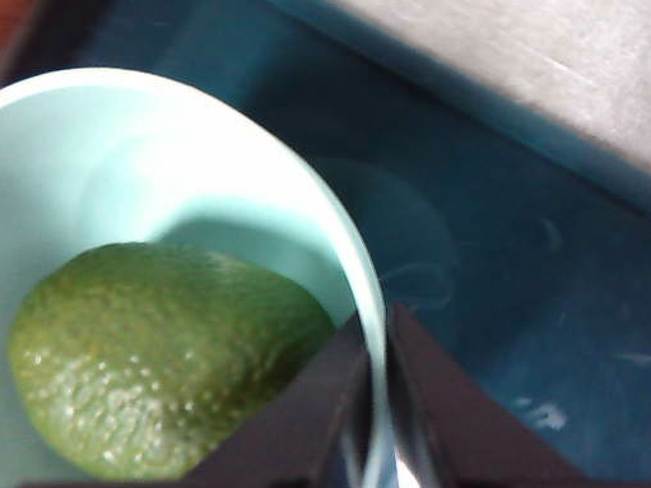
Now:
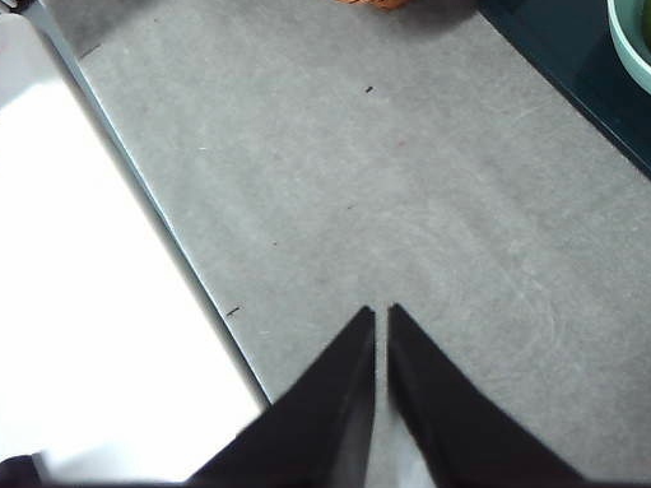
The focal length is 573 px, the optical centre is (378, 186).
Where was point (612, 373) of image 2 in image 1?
out of view
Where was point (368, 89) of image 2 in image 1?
out of view
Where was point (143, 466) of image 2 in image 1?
out of view
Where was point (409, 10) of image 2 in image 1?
out of view
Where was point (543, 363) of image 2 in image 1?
out of view
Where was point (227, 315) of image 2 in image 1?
out of view
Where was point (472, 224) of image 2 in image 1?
out of view
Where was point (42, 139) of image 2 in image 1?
out of view
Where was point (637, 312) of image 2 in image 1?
out of view
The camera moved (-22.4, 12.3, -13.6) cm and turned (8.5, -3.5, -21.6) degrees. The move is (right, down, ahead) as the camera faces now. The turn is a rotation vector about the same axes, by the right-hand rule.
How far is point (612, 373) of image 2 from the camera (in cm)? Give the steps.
In image 1: out of view, so can't triangulate
Depth ≈ 29.3 cm
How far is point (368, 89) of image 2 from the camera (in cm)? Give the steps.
In image 1: out of view, so can't triangulate
Depth ≈ 36.9 cm
